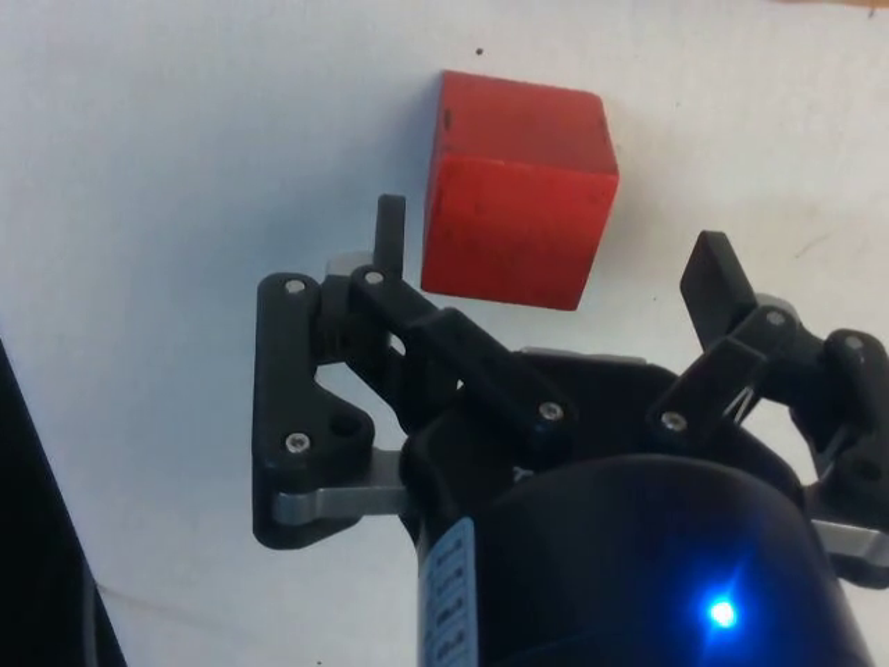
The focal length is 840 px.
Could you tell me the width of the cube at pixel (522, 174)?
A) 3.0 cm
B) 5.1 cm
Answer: B)
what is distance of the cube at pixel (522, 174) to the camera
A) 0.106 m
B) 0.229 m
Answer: B)
